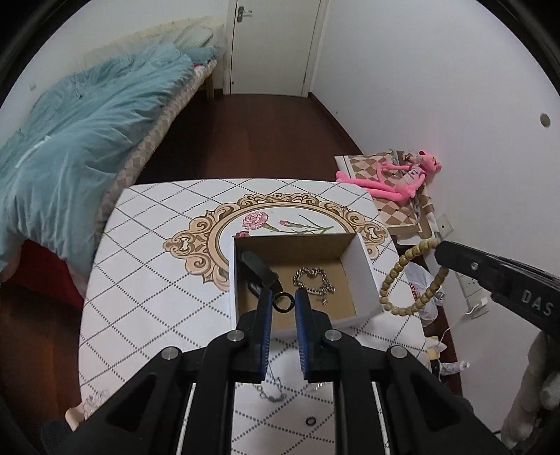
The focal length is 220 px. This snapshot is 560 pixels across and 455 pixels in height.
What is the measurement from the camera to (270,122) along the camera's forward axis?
5.077 ft

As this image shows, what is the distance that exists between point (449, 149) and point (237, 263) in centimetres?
90.3

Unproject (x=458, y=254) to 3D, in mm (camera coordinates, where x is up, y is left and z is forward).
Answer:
(-12, -124, 113)

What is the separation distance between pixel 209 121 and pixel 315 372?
5.966ft

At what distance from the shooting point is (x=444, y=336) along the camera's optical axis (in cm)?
65.2

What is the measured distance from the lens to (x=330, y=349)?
0.069 m

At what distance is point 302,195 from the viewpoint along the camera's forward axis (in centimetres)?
42.7

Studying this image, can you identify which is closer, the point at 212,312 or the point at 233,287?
the point at 233,287

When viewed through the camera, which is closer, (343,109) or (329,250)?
(329,250)

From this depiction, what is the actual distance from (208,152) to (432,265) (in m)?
1.385

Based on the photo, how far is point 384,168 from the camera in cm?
88.7

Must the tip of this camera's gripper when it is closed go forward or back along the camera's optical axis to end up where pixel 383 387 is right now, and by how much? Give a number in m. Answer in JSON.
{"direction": "back", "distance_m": 0.076}

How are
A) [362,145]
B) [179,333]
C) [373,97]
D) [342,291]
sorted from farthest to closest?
1. [362,145]
2. [373,97]
3. [342,291]
4. [179,333]

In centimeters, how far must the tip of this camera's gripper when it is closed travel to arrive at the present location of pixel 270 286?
13.2

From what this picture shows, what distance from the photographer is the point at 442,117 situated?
0.606m

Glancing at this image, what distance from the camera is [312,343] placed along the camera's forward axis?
0.071 m

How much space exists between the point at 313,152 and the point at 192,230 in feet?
3.992

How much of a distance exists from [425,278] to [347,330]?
2.026ft

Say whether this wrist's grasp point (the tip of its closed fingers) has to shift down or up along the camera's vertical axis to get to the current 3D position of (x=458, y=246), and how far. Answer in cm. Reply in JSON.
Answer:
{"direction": "up", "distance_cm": 2.9}

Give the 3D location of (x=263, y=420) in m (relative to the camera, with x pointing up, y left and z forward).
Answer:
(-0.229, 0.023, 0.197)

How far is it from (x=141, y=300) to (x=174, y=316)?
0.203ft

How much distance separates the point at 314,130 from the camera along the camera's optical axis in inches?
61.44

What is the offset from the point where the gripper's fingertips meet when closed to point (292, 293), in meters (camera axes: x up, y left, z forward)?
(-0.045, -0.016, 0.173)

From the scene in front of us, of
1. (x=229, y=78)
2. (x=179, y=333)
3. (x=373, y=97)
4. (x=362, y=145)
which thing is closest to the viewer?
(x=179, y=333)

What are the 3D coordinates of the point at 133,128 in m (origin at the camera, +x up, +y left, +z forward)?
(0.288, 0.391, 0.411)

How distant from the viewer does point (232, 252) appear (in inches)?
9.91

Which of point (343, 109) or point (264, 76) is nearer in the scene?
point (343, 109)
